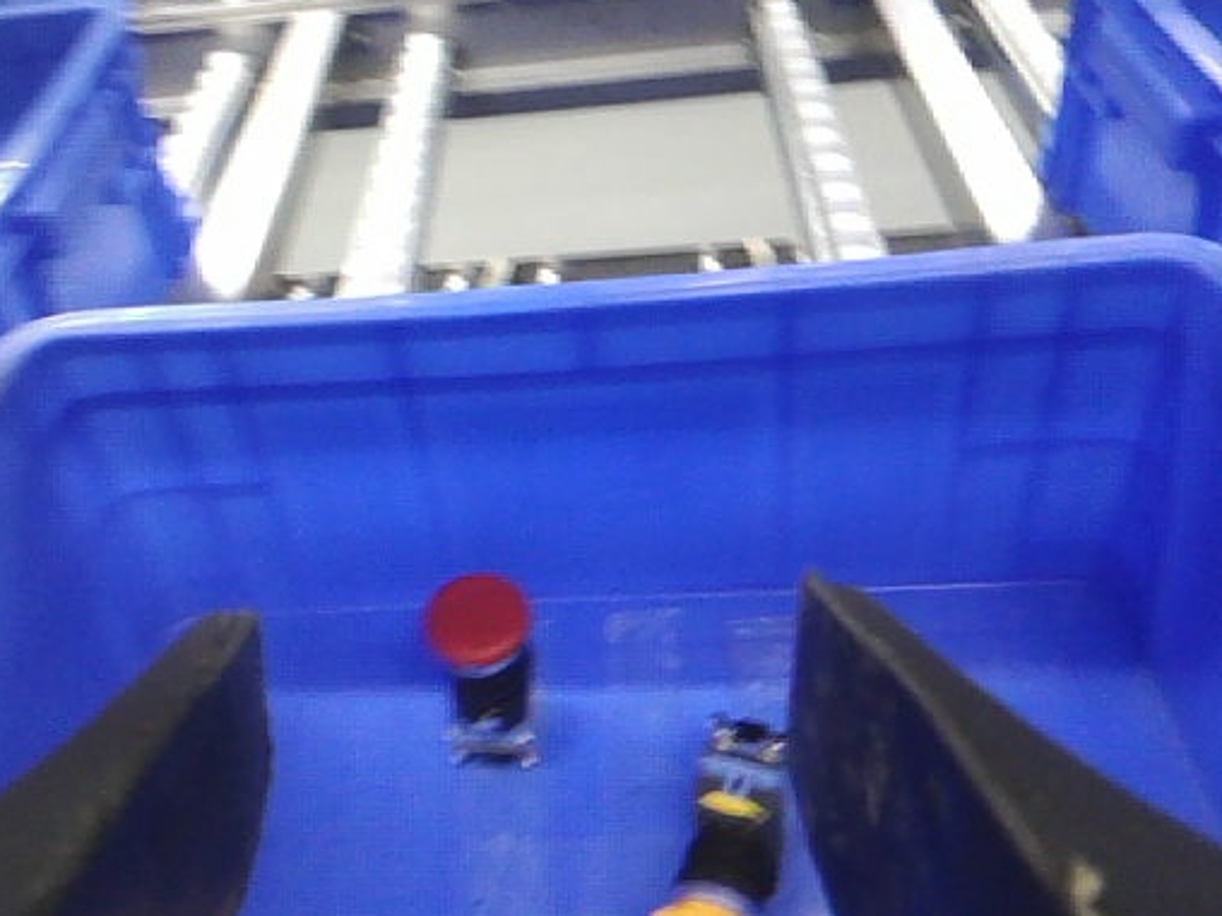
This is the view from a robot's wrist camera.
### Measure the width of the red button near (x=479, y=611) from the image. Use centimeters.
3.6 cm

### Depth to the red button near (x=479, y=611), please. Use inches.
16.4 in

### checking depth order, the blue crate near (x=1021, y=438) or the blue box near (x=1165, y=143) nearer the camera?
the blue crate

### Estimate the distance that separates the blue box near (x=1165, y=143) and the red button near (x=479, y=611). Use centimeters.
37.1 cm

